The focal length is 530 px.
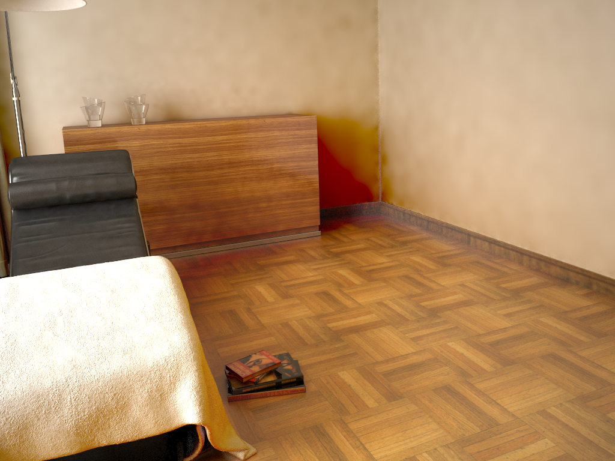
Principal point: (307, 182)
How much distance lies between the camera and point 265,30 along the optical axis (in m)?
4.02

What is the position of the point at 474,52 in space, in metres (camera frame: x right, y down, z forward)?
(1.07, -0.83, 3.39)

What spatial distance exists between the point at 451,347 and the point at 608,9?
1.76 metres

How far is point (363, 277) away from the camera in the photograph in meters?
3.07

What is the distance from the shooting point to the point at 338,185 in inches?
176

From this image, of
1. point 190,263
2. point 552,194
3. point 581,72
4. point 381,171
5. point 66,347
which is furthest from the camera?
point 381,171

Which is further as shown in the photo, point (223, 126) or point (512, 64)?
point (223, 126)

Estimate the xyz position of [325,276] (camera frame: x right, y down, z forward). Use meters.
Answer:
(0.11, 0.55, 3.11)

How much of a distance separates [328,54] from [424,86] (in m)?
0.85

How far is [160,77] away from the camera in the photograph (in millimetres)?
3770

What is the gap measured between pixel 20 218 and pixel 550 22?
9.40 ft

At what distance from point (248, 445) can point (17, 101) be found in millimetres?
2189

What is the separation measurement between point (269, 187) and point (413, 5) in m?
1.72

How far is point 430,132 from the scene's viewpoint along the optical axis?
3.91 m

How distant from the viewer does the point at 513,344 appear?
223 cm

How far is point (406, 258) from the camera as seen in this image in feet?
11.1

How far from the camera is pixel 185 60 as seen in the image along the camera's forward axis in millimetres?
3822

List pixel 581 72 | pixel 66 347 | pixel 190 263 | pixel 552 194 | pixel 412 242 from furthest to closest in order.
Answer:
1. pixel 412 242
2. pixel 190 263
3. pixel 552 194
4. pixel 581 72
5. pixel 66 347

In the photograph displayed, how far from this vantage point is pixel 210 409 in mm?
1546

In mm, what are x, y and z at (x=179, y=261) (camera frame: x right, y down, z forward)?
(-839, 517, 3488)

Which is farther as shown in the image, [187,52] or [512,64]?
[187,52]

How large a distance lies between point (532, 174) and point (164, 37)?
260 cm

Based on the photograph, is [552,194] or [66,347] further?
[552,194]
